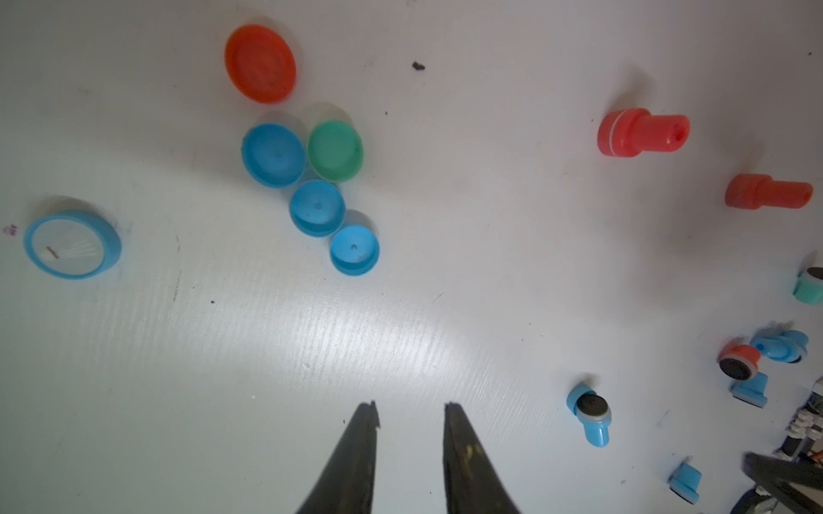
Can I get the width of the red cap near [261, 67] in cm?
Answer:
About 2.6 centimeters
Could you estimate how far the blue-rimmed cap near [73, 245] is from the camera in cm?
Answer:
About 11.6 centimeters
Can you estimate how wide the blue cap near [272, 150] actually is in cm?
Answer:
About 2.6 centimeters
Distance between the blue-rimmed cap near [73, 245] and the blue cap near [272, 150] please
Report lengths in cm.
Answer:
About 8.6 centimeters
